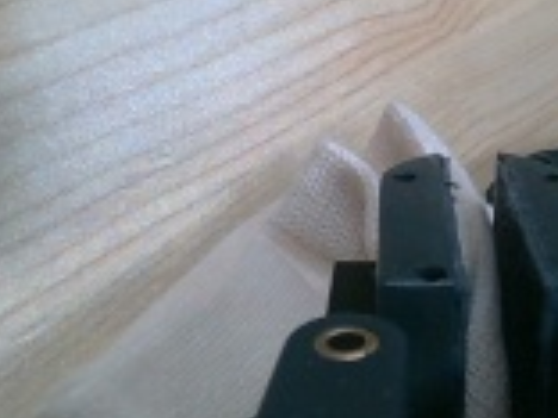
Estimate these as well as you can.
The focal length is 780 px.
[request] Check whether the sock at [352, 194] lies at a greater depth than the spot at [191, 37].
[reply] Nope
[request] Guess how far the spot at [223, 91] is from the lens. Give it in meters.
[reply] Approximately 0.147 meters
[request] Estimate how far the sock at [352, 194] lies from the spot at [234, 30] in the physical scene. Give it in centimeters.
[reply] Approximately 5.0 centimeters
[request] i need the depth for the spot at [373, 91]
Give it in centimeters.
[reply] Approximately 15.9 centimeters
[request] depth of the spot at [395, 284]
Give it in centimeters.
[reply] Approximately 7.8 centimeters
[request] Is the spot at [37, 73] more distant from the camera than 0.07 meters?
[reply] Yep
